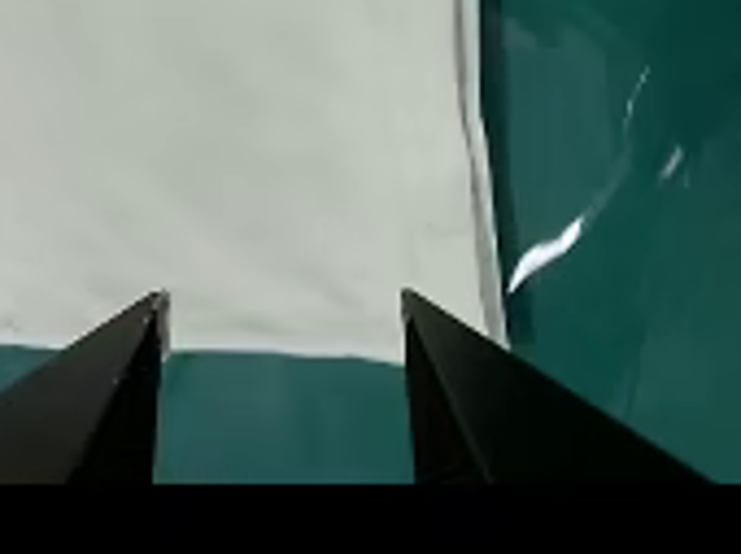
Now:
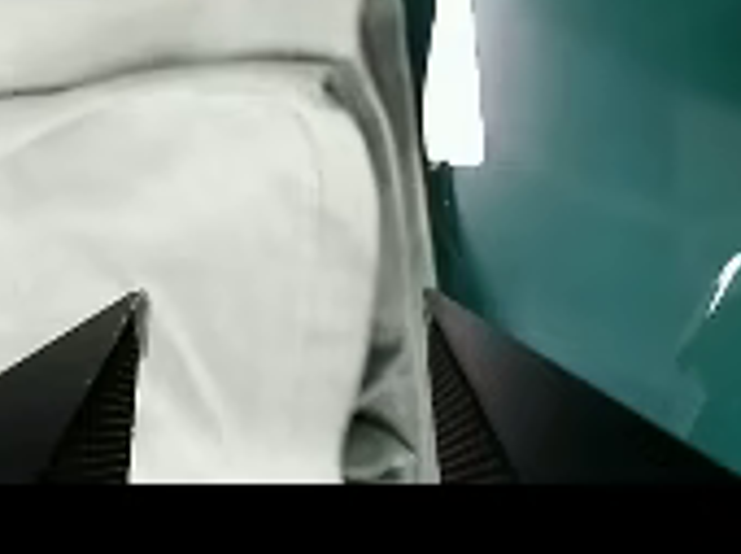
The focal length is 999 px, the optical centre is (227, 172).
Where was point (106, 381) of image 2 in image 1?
on the gripper
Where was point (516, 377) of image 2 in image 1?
on the gripper
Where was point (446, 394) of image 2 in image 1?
on the gripper
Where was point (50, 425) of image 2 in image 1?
on the gripper
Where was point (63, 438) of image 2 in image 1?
on the gripper
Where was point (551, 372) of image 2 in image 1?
on the gripper
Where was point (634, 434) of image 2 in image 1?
on the gripper
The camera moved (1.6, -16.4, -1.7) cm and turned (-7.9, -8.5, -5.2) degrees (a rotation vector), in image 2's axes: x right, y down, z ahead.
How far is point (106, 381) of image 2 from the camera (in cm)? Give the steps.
Same point in image 1: it moves with the camera, so can't triangulate
Depth ~ 14.3 cm
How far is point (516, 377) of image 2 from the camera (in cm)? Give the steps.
Same point in image 1: it moves with the camera, so can't triangulate
Depth ~ 12.9 cm
